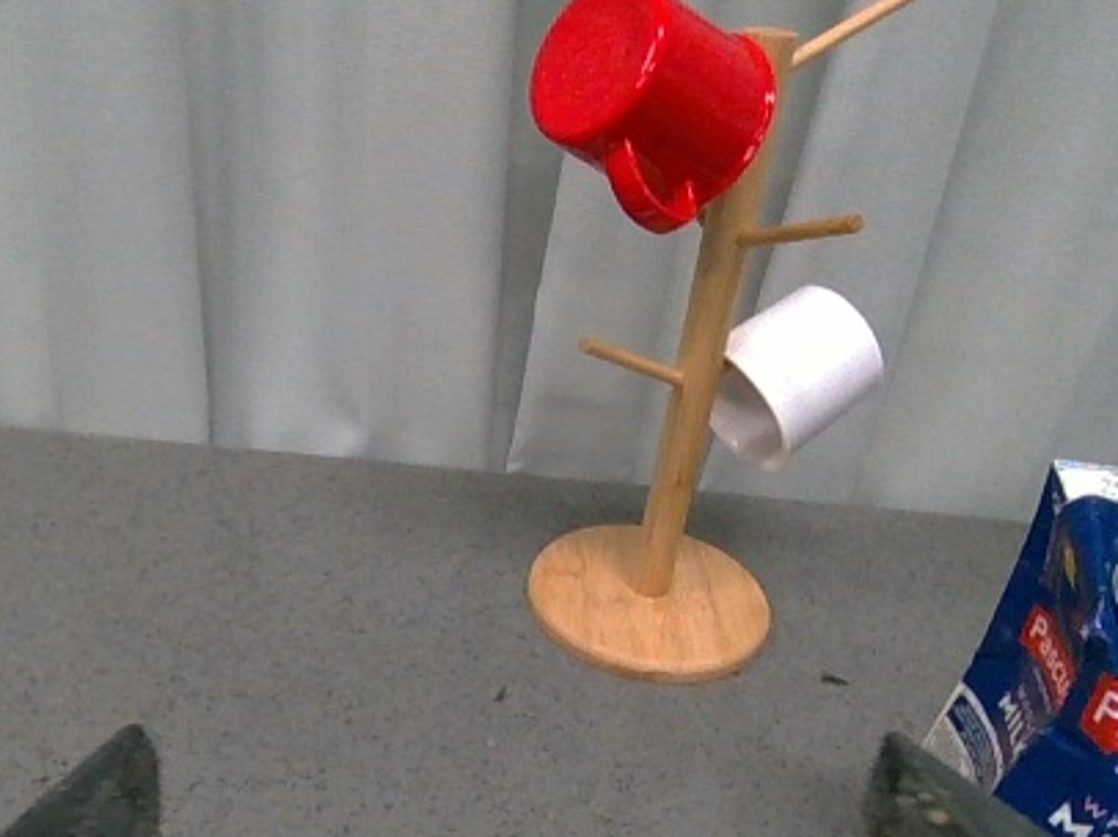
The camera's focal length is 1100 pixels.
> Suppose a laser rangefinder on the camera measures both. Which reflection returns sooner, the red cup at pixel (656, 94) or the wooden mug tree? Format: JSON
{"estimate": "the red cup"}
> Scanning the photo from top to bottom, do you reach the red cup at pixel (656, 94) after the wooden mug tree? Format: JSON
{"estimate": "no"}
> First claim: the wooden mug tree is not nearer the camera than the red cup at pixel (656, 94). Second claim: the red cup at pixel (656, 94) is not nearer the camera than the wooden mug tree. Which is mistaken, the second claim or the first claim? Format: JSON
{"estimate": "the second claim"}
